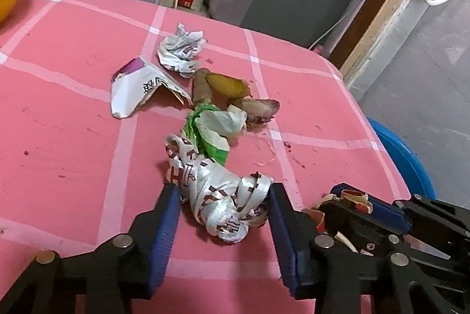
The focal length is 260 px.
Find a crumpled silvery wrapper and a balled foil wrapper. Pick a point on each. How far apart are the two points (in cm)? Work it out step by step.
Crumpled silvery wrapper: at (219, 199), depth ≈ 10.8 cm
Balled foil wrapper: at (181, 49), depth ≈ 20.4 cm
Gap in the image plane ≈ 9.6 cm
Depth gap = 20.4 - 10.8 = 9.6 cm
Distance = √(gap in the image plane² + depth gap²) = √(9.6² + 9.6²) = 13.6 cm
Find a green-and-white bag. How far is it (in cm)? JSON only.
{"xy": [215, 130], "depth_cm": 14.3}
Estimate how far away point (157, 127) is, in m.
0.156
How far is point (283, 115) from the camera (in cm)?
21.4
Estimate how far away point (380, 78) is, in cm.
88.5
